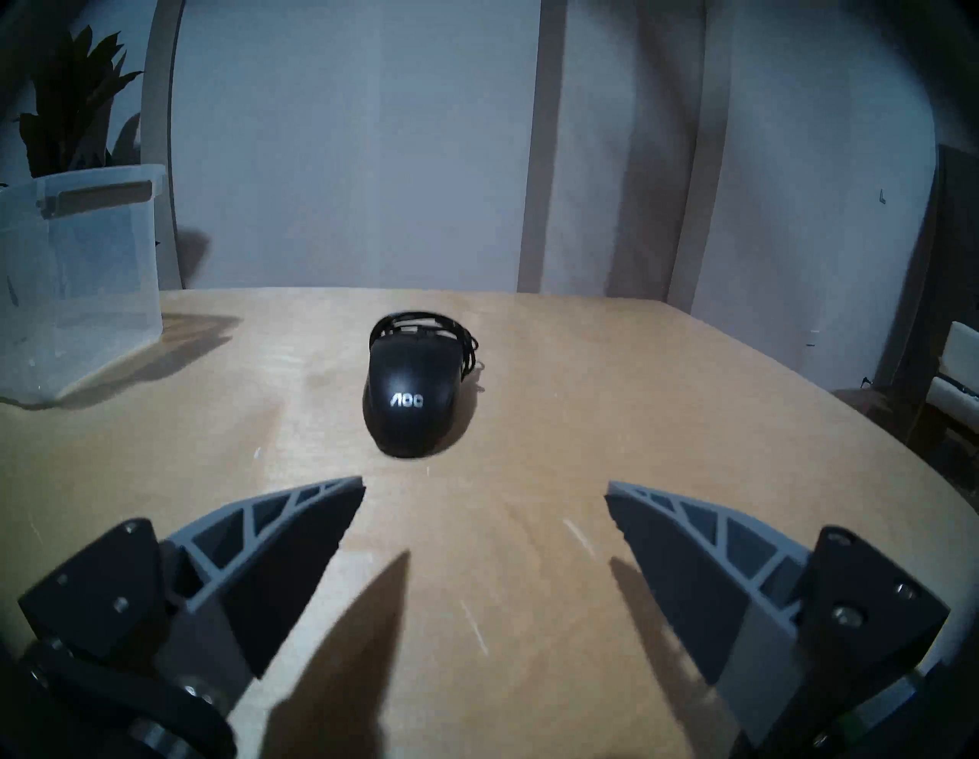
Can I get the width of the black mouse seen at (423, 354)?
52 millimetres
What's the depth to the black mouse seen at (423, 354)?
219 millimetres
